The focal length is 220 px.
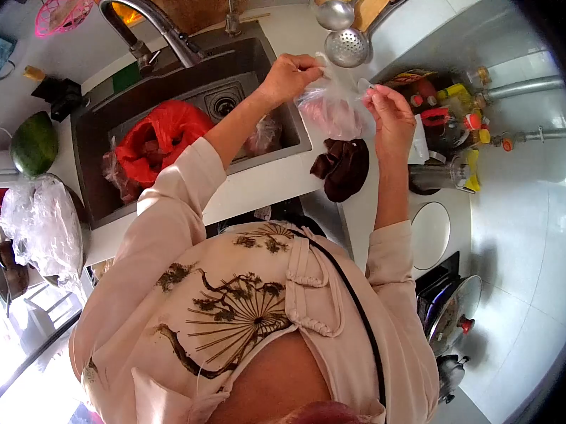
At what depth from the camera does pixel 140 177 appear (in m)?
0.496

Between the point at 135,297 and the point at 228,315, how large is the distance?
82mm

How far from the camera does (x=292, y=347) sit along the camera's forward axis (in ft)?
0.538

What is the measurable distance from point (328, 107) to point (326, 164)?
16.3cm

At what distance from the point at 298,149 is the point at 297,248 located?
325mm

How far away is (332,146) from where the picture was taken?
518 millimetres

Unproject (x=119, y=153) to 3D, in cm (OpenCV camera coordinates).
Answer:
(-47.4, -17.8, 48.4)

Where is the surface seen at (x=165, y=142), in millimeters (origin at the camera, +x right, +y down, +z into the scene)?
(-313, -190, 501)

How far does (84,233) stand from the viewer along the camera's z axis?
42.3cm

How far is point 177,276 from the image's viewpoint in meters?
0.187

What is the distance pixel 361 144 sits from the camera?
501mm

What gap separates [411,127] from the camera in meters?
0.276

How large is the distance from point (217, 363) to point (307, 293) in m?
0.123

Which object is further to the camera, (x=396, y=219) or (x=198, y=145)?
(x=396, y=219)

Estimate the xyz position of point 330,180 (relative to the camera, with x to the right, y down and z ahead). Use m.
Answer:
(0.114, -0.075, 0.507)

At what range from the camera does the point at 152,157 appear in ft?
2.110

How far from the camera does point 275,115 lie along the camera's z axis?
0.621m

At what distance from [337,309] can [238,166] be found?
1.337ft

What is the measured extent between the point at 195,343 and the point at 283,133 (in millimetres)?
622
